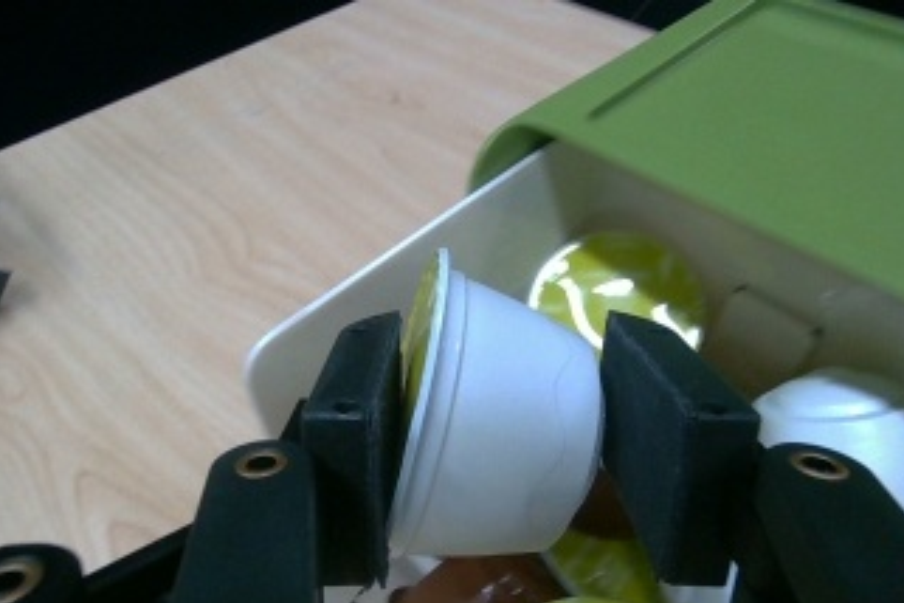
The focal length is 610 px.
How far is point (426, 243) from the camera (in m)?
0.149
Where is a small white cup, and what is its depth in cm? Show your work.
Location: (505, 401)
Endpoints: (488, 553), (510, 300)
Span in pixels = sqrt((510 - 488)**2 + (553 - 300)**2) = 254 px
Actual span ~ 3.9 cm
Distance from the camera = focal length * actual span / span in pixels = 610 * 3.9 / 254 = 9.4 cm
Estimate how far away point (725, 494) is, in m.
0.074
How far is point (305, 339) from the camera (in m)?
0.136
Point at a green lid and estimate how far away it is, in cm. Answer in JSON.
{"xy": [835, 122], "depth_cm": 15.9}
